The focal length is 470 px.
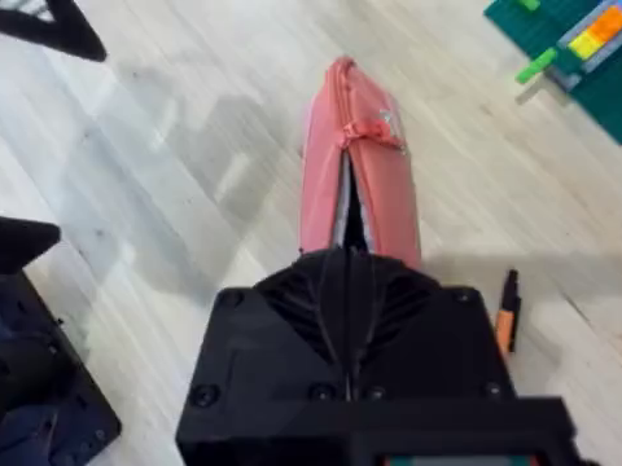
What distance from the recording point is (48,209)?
496 mm

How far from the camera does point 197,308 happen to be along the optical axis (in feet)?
1.454

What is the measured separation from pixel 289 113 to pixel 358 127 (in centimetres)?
13.5

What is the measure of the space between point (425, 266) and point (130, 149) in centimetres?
30.6

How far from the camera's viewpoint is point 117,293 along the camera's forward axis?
0.467m

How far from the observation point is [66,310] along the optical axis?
0.480 meters

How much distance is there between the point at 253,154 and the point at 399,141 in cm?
14.8

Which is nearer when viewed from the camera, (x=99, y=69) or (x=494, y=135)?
(x=494, y=135)

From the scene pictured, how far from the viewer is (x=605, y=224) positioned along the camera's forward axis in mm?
356

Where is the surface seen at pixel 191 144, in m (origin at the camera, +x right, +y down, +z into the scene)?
(-0.113, -0.085, 0.460)

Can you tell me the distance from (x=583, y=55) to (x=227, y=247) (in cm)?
32.5

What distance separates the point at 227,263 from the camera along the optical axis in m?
0.439

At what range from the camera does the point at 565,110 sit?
0.371m

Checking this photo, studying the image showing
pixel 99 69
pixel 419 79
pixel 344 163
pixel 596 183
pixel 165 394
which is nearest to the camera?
pixel 344 163

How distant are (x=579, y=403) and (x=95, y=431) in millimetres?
417

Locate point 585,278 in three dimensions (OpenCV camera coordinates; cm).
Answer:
(21.4, 3.6, 35.7)

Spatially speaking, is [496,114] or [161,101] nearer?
[496,114]

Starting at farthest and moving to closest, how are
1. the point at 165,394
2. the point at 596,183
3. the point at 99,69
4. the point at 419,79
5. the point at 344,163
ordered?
the point at 99,69
the point at 165,394
the point at 419,79
the point at 596,183
the point at 344,163

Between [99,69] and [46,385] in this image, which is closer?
[46,385]

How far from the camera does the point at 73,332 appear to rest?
476mm

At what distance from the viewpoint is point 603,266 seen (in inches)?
13.94

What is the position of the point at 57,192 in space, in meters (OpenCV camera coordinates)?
(-0.254, -0.041, 0.495)

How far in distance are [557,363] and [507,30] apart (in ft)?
0.905
